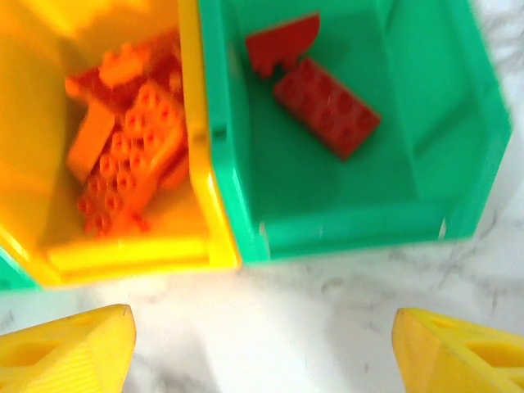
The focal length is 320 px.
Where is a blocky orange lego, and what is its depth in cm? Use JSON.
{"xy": [144, 145], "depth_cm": 18.5}
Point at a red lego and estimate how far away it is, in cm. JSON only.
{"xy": [341, 120], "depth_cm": 19.6}
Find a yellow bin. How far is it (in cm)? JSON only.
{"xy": [51, 40], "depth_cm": 20.7}
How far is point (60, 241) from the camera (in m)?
0.192
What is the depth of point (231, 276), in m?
0.207
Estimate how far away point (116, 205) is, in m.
0.193
